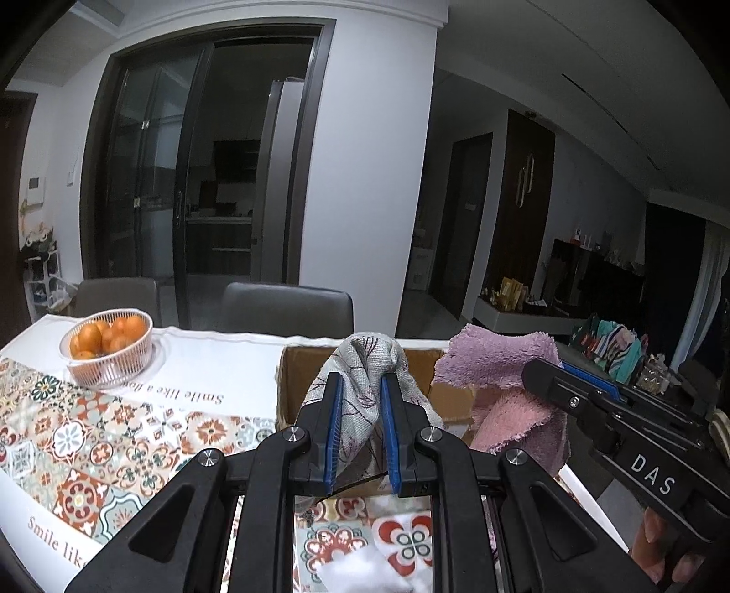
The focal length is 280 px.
Question: Say which is nearer to the lens: the surface at [182, 106] or the surface at [513, 253].
Answer: surface at [182, 106]

Question: Can you tell how far the surface at [395, 293] is from the camera (m)? Digits only.
Answer: 1.59

Question: Camera distance of the surface at [427, 483] (m)? Digits only.
Answer: 0.06

Question: How far away does the surface at [321, 203] sit from the point where this was shot (m)? Digits only.
Answer: 1.33

Question: Does the surface at [489, 246] lie beyond 5.1 m of the camera? Yes or no?
Answer: No.

Question: what is distance of the surface at [215, 255] to the camera
Answer in m. Digits only.
Answer: 3.02

Question: Let me check the distance from the surface at [395, 293] to the surface at [489, 246]. Answer in m. Digits only.
Answer: 1.41

